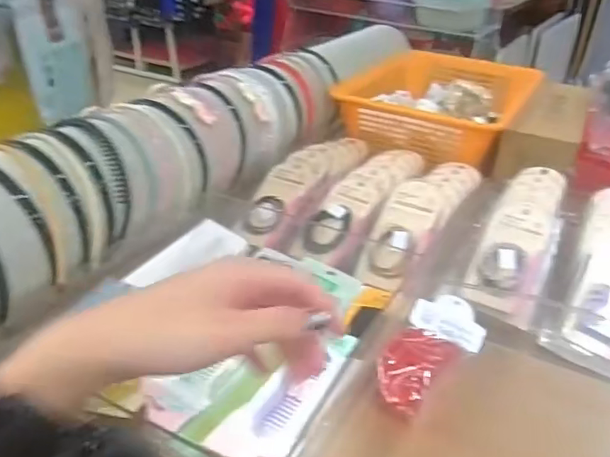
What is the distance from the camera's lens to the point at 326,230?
676 mm

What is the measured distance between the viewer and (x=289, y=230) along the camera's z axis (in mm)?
713

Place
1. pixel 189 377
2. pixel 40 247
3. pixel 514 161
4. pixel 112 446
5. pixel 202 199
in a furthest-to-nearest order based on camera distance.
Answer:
pixel 514 161
pixel 202 199
pixel 40 247
pixel 189 377
pixel 112 446

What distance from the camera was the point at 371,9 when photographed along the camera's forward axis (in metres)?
2.73

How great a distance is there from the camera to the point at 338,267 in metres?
0.65

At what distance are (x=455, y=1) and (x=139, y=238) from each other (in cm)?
221.9

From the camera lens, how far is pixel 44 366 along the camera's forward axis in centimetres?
25.4

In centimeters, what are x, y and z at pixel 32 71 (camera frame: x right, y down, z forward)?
(-64.9, -37.6, 137.7)

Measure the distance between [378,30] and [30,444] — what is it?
1134 mm

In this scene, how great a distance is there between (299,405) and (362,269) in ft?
0.79

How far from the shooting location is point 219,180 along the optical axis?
28.27 inches

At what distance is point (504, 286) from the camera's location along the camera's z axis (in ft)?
1.84

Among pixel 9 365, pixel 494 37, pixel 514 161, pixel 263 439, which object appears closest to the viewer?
pixel 9 365

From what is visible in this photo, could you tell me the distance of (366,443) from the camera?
44.4 cm

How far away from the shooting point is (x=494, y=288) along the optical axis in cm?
56.6

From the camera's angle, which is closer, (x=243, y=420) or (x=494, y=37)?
(x=243, y=420)

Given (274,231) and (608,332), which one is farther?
(274,231)

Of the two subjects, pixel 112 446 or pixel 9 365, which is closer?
pixel 9 365

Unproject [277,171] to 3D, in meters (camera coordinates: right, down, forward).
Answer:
(-0.038, -0.079, 0.776)

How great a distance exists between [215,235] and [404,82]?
0.64 meters

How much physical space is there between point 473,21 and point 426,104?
62.52 inches

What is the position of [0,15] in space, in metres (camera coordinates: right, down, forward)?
(-0.693, -0.488, 1.318)

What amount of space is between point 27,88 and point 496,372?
132.0 cm
